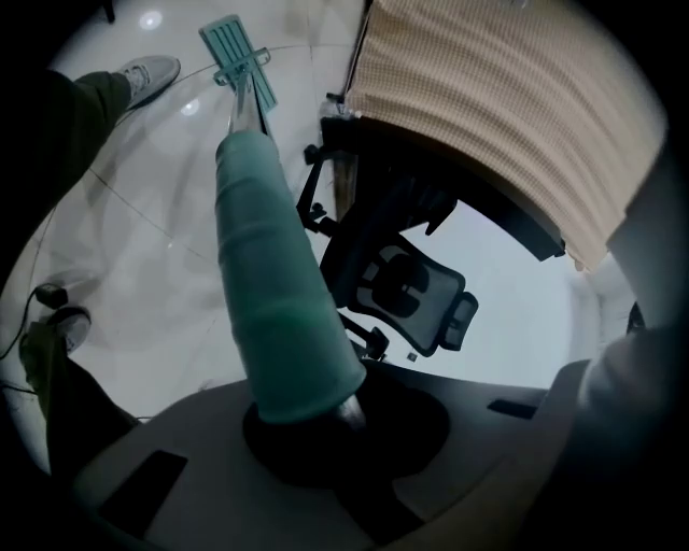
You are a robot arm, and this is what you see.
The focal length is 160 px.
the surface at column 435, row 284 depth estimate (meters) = 0.82
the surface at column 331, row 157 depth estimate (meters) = 0.74
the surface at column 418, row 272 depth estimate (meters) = 0.81
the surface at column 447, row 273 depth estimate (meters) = 0.84
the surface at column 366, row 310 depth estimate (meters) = 0.77
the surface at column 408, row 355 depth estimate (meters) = 1.47
